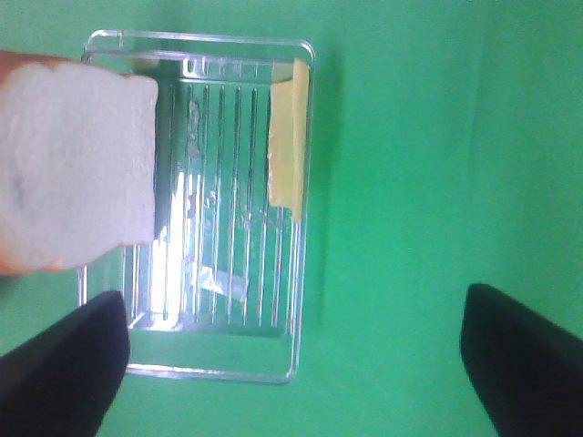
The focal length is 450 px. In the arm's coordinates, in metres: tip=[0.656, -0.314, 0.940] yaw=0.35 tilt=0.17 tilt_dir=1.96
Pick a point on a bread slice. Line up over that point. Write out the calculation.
Bread slice: at (77, 127)
Going straight down, the gripper lands at: (287, 198)
Error right in the picture ≈ -0.103 m
Error up in the picture ≈ 0.045 m
Picture right, in the arm's axes = (cos(yaw), sin(yaw)) = (cos(0.35), sin(0.35)) = (0.939, 0.343)
Picture up, in the arm's axes = (-sin(yaw), cos(yaw)) = (-0.343, 0.939)
Move = error right × picture right + error up × picture up = -0.103 × (0.939, 0.343) + 0.045 × (-0.343, 0.939) = (-0.112, 0.007) m
Target = tip + move = (0.656, -0.314) + (-0.112, 0.007) = (0.544, -0.307) m
Distance to move = √((-0.112)² + 0.007²) = 0.112 m
Lined up to begin with (within 0.02 m)? 0.112 ≥ 0.02, so no
